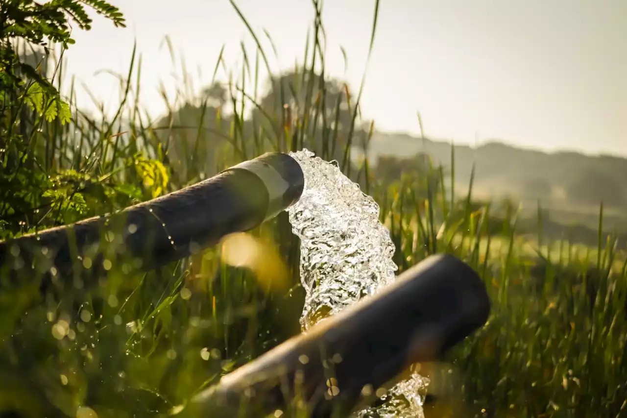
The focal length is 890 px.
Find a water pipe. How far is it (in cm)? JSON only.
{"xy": [357, 348], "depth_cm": 118.9}
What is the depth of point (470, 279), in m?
1.383
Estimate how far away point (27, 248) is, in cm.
116.5
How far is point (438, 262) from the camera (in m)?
1.380
